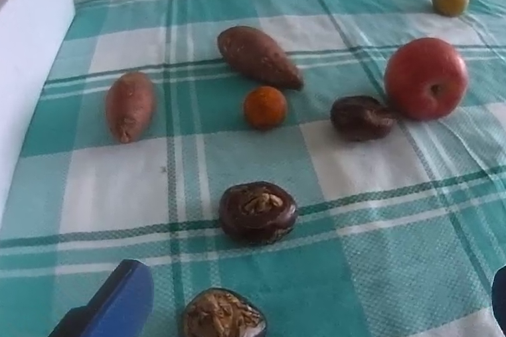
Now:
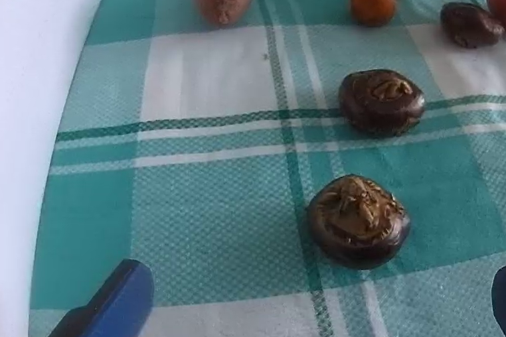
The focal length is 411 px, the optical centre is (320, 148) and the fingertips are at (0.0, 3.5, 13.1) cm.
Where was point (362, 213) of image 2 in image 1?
[215, 325]
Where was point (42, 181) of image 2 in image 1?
out of view
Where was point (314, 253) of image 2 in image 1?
out of view
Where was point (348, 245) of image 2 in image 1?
out of view
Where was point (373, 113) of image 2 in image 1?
[242, 228]
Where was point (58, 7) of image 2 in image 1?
out of view
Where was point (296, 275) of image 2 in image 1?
out of view
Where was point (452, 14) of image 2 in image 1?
[338, 114]
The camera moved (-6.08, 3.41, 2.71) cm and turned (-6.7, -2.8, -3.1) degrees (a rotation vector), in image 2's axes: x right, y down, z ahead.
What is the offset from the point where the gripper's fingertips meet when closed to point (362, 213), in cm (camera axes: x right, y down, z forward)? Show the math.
Same point in image 1: (215, 325)
Lens distortion: too large to triangulate
Estimated depth ≈ 15.9 cm
Right of the camera = (x − centre x) × depth ÷ focal length = (362 − 320) × 15.9 ÷ 411 = 1.6 cm
Down from the camera = (y − centre y) × depth ÷ focal length = (213 − 148) × 15.9 ÷ 411 = 2.5 cm
Offset = (right, down, depth) − fingertips = (1.6, 2.5, 15.9) − (0.0, 3.5, 13.1) = (1.6, -1.0, 2.8) cm
Between the fingers? no
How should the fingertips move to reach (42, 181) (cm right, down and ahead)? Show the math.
Same point in image 1: out of view, so can't triangulate
Estimated depth ≈ 17.2 cm
Right of the camera ≈ -14.0 cm
Down from the camera ≈ 1.7 cm
Offset = (right, down, depth) − fingertips = (-14.0, 1.7, 17.2) − (0.0, 3.5, 13.1) = (-14.0, -1.8, 4.1) cm
Between the fingers? no
